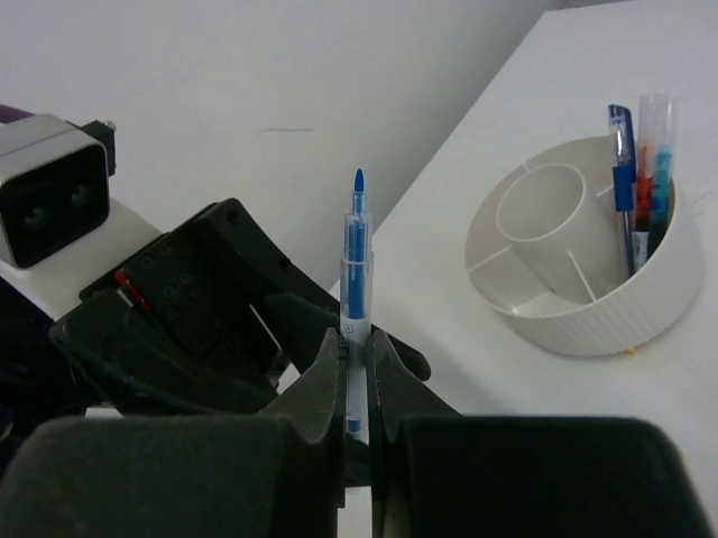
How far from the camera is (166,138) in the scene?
55.6 centimetres

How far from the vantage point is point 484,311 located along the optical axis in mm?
425

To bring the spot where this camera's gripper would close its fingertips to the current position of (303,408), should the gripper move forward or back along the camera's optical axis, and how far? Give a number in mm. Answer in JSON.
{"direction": "back", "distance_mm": 66}

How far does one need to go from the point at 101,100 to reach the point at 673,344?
61.8 centimetres

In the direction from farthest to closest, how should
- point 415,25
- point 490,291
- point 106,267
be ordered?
point 415,25 → point 490,291 → point 106,267

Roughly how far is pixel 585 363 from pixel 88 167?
339mm

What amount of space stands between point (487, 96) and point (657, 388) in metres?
0.445

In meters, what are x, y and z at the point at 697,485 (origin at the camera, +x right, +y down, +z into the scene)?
(0.194, 0.125, 0.255)

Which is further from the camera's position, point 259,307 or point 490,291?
point 490,291

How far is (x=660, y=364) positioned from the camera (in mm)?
299

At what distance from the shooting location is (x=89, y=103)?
1.675ft

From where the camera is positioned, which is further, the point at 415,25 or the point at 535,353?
the point at 415,25

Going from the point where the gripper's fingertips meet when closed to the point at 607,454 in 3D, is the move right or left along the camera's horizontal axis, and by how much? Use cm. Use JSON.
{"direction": "right", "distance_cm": 2.0}

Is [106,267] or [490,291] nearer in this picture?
[106,267]

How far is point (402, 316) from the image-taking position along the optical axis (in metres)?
0.502

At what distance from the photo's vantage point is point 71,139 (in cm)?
15.1

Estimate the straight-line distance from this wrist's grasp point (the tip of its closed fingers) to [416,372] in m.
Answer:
0.050

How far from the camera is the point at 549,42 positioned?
569mm

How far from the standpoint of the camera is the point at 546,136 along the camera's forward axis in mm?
487

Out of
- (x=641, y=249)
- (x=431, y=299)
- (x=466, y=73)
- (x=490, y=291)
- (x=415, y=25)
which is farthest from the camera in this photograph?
(x=466, y=73)

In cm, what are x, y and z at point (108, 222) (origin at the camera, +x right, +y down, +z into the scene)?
(-10.8, -2.1, 18.4)

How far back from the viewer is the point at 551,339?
0.307 metres

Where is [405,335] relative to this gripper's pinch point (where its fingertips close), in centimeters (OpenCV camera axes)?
(4.7, 4.6, 33.3)

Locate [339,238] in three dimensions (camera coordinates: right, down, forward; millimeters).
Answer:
(-40, -54, 708)

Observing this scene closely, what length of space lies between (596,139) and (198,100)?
0.462 meters

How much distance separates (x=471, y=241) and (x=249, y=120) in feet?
1.237

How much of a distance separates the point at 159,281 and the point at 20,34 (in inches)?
18.67
